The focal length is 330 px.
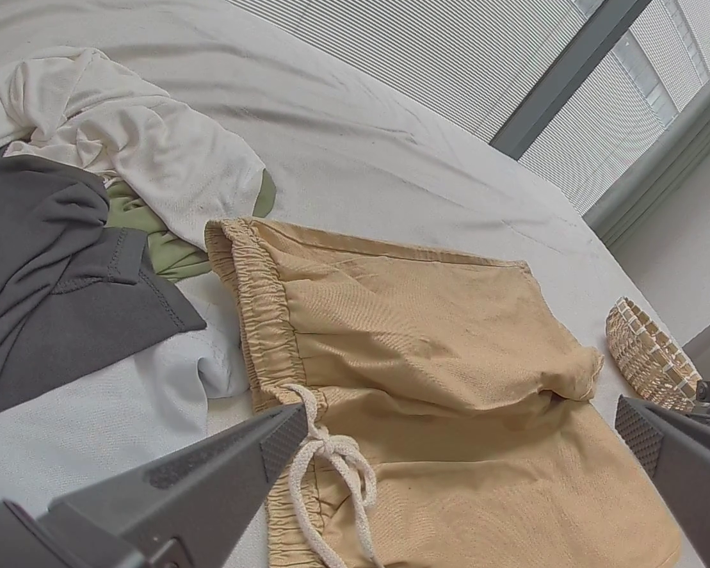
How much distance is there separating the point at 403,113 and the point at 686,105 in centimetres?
163.0

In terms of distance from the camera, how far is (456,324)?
35.1 centimetres

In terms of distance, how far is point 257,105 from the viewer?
448 millimetres

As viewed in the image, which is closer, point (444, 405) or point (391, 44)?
point (444, 405)

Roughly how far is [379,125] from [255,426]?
0.685 m

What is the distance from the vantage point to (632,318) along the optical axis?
1.346ft

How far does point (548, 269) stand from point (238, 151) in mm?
581

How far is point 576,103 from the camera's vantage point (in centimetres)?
108.1

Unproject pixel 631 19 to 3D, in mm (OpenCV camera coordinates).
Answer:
(1030, -1057, 743)

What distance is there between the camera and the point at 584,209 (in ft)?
4.973

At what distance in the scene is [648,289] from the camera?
1462 millimetres

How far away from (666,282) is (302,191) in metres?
2.086

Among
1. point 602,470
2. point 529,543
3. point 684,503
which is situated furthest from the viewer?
point 602,470

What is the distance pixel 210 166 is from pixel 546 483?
428mm

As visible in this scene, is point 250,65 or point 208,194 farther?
point 250,65

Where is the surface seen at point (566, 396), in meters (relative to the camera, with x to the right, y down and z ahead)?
(0.211, 0.125, 0.292)

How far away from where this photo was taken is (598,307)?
1.956ft

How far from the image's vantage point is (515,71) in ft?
3.535

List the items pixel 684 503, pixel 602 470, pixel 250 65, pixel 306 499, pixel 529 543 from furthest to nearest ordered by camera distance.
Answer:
1. pixel 250 65
2. pixel 602 470
3. pixel 529 543
4. pixel 306 499
5. pixel 684 503

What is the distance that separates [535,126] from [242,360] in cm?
143.1

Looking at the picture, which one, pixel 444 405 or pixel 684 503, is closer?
pixel 684 503

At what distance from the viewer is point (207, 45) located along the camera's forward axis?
19.84 inches

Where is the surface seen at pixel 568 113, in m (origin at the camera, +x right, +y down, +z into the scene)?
(0.905, -0.752, 1.120)
